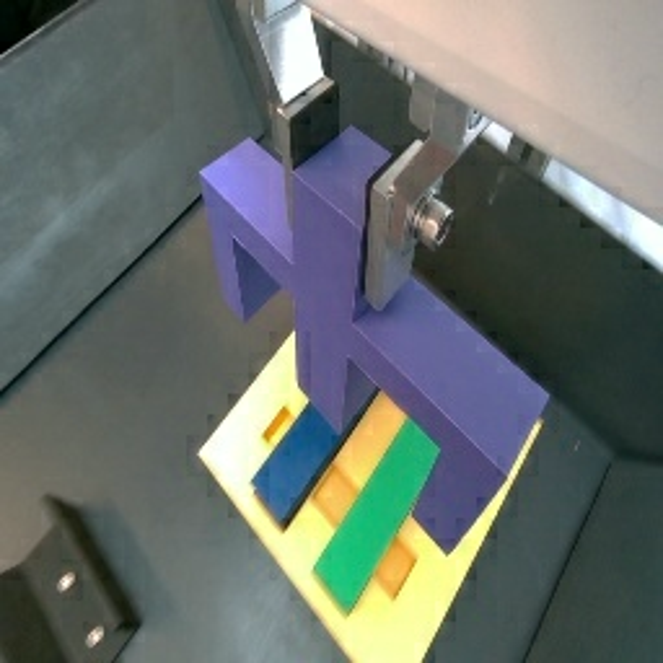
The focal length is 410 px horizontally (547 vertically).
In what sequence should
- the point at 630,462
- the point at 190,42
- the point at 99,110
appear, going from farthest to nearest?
the point at 190,42 > the point at 99,110 > the point at 630,462

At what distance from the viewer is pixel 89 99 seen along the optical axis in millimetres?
481

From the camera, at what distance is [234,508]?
1.351 feet

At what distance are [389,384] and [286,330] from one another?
1.113ft

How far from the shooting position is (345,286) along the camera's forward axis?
142 mm

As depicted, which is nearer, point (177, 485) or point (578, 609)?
point (578, 609)

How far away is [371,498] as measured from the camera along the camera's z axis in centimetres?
33.3

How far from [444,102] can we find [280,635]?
1.239ft

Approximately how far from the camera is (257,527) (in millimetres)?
353

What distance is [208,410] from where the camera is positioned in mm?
449

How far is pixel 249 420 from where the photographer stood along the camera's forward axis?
38.7 centimetres

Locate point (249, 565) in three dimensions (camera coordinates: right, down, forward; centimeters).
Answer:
(-7.2, 17.2, 39.2)

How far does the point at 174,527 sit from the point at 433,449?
10.35 inches

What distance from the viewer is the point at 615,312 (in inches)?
14.31

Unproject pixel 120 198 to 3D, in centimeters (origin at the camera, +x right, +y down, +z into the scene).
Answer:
(-25.6, -12.5, 50.5)

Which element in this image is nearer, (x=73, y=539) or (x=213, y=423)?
(x=73, y=539)

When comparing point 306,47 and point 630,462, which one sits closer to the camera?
point 306,47

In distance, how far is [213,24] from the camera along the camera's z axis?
1.787 feet

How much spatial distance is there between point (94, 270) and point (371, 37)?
0.507 metres

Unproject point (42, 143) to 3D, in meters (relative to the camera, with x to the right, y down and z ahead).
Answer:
(-0.324, -0.162, 0.460)

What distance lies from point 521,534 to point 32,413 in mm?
535

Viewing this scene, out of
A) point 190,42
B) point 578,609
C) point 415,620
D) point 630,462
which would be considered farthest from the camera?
point 190,42

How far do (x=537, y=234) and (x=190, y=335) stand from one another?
0.385 metres
